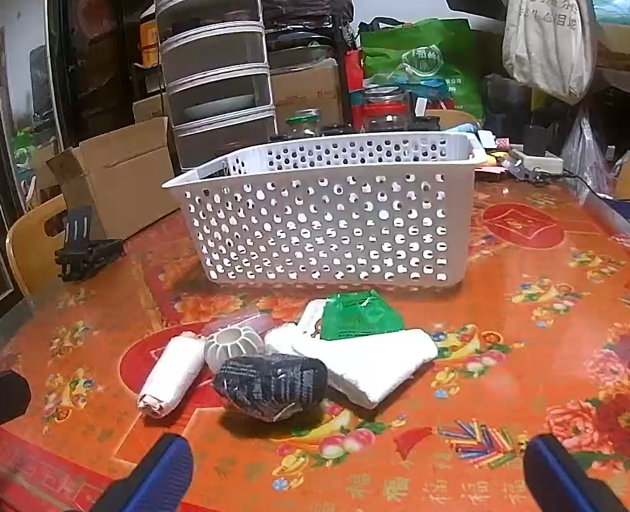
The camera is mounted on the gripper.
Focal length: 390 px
Q1. Tell me how far into the scene the surface at [239, 448] sits, measured from the camera.
A1. 0.218 m.

Q2. Tell me how far into the scene the surface at [184, 74] sits, measured from the camera.
A2. 0.746 m.

Q3. Tell me how far into the scene the surface at [437, 483] sits, measured from the camera.
A3. 0.173 m.

Q4. Tell me how far into the scene the surface at [275, 37] sits, measured from the camera.
A4. 1.099 m.

Q5. Tell me how far into the scene the surface at [581, 150] sits, measured from the camera.
A5. 0.801 m.

Q6. Tell me how far into the scene the surface at [106, 135] sits, measured from the camera.
A6. 0.603 m.

Q7. Calculate the distance from the surface at [581, 150] to the surface at [106, 135].
A7. 1.042 m.

Q8. Tell me if the surface at [483, 19] is beyond 1.7 m from the camera. Reply YES or NO.
A8. NO.

